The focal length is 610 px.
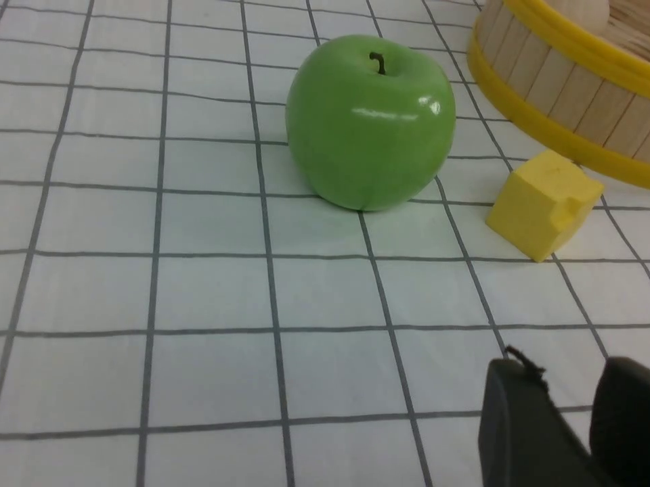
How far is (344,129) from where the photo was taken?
0.266 metres

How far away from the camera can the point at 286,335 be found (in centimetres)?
24.8

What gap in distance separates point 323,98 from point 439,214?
3.65 inches

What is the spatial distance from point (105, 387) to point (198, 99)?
7.30 inches

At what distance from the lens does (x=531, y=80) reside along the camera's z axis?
375 millimetres

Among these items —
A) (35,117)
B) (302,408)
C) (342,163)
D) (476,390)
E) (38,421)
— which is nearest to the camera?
(38,421)

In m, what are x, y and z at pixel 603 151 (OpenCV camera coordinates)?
(0.165, -0.055, 0.364)

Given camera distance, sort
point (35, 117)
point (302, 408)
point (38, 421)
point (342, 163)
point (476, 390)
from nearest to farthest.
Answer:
point (38, 421) → point (302, 408) → point (476, 390) → point (342, 163) → point (35, 117)

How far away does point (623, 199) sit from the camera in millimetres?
358

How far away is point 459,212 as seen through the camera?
12.69 inches

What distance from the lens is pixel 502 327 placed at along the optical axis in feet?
0.898

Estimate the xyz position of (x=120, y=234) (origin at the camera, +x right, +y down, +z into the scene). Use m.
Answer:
(-0.089, -0.004, 0.267)

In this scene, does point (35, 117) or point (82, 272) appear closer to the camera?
point (82, 272)

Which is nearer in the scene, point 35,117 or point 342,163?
point 342,163

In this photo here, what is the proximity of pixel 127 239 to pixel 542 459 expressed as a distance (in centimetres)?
21.8

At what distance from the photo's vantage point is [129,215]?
0.276m

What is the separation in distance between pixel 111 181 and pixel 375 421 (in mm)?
164

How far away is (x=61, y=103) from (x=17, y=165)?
0.052 m

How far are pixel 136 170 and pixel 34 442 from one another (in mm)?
140

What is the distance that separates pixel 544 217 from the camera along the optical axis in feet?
0.963

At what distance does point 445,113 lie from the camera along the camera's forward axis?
27.8cm

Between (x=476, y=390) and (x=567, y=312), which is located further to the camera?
(x=567, y=312)

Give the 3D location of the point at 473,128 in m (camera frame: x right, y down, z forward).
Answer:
(0.092, -0.071, 0.381)
